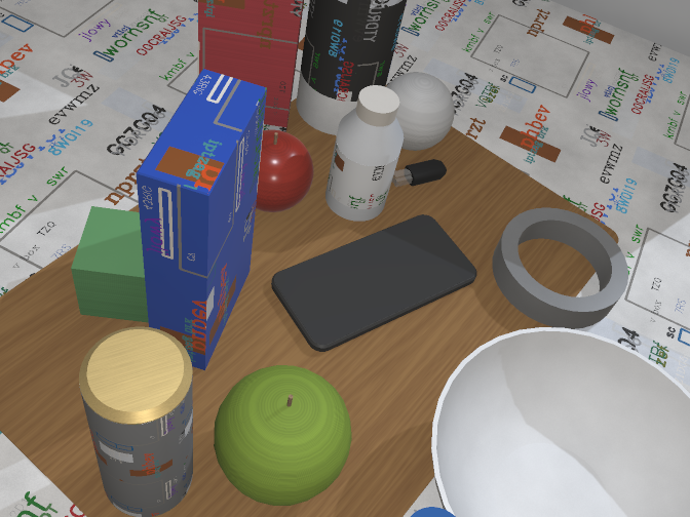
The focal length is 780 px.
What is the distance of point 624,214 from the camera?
0.682 m

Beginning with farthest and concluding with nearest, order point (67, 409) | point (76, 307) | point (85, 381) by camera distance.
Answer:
point (76, 307) > point (67, 409) > point (85, 381)

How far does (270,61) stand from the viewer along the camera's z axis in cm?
58.9

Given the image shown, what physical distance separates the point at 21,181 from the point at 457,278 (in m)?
0.346

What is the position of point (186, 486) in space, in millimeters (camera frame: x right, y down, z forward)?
(-94, 135, 459)

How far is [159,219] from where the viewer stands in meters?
0.412

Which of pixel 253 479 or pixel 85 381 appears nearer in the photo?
pixel 85 381

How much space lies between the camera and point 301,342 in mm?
551

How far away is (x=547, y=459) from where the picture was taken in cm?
52.1

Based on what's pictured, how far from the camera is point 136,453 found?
1.262 feet

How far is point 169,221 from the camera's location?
1.348ft

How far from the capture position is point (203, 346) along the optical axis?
19.72 inches

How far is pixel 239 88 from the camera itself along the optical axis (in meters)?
0.438

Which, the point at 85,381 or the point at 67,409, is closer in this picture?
the point at 85,381

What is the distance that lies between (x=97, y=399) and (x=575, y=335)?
1.023 ft

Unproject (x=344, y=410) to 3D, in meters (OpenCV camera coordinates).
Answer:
(0.000, 0.090, 0.457)

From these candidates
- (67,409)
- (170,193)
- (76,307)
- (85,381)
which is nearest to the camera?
(85,381)

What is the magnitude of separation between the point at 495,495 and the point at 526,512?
21 mm

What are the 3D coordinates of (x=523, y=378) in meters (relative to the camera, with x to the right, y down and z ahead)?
(0.121, 0.081, 0.528)

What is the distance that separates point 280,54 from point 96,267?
0.212 metres

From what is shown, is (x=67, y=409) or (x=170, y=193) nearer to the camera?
(x=170, y=193)

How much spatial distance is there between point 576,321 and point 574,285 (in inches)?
1.77

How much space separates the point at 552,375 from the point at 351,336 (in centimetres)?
14.1
